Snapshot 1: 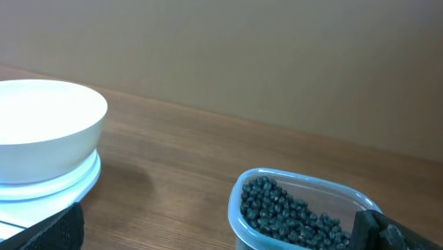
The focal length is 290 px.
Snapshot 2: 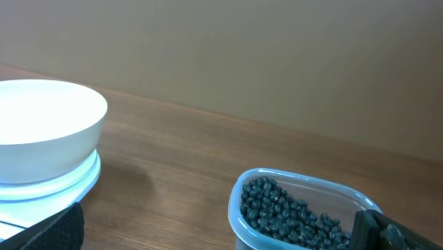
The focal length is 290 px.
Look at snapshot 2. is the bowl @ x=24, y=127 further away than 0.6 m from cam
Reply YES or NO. NO
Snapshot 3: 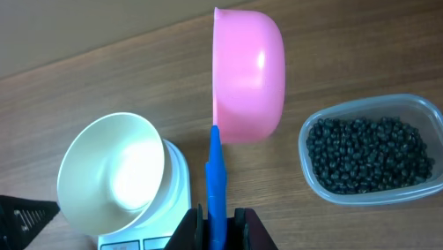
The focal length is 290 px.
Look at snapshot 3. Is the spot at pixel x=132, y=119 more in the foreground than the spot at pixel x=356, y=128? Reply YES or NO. NO
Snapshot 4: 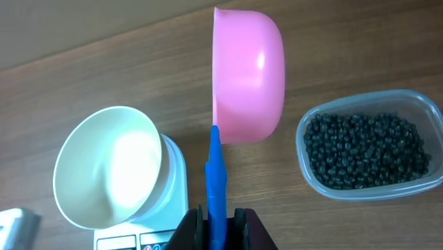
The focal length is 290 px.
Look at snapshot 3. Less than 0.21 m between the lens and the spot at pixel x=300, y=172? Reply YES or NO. NO
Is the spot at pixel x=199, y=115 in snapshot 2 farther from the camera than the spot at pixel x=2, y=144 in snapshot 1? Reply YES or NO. YES
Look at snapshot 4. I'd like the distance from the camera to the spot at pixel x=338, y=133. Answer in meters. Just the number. 0.347
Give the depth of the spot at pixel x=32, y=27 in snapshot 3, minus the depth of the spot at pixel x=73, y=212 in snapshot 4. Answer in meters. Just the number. 0.188
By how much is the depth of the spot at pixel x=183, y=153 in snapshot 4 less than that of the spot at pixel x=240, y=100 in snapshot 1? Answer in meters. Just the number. 0.158
